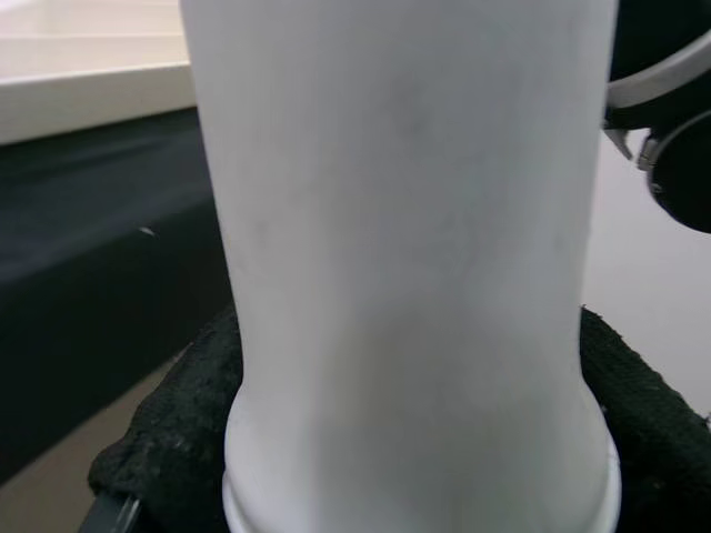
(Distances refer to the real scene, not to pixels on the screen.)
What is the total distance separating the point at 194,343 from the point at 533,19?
65 millimetres

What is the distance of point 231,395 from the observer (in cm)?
6.7

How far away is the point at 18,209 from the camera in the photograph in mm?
195

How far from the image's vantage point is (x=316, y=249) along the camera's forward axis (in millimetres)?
55

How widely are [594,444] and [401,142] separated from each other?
0.05 meters

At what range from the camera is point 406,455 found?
0.06 m

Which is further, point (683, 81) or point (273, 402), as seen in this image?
point (683, 81)

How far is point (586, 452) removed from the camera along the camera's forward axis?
0.06 metres

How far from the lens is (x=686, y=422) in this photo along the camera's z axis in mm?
58

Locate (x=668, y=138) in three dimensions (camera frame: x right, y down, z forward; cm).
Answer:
(12.2, -5.1, 17.7)

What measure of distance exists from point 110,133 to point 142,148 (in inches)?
0.85

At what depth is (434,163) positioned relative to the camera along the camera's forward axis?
0.168ft

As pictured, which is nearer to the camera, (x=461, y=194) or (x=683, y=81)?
(x=461, y=194)

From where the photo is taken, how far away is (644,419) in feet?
0.20

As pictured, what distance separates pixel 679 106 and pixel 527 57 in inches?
6.26

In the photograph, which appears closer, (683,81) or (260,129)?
(260,129)

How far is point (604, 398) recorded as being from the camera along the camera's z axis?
6.6 centimetres

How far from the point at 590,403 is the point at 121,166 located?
250mm

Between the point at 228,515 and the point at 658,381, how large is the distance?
0.202 ft

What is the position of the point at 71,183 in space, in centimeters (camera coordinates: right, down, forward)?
(-14.1, -4.1, 21.9)

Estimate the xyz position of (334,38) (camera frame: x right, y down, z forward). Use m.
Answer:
(-0.003, -0.024, 0.047)
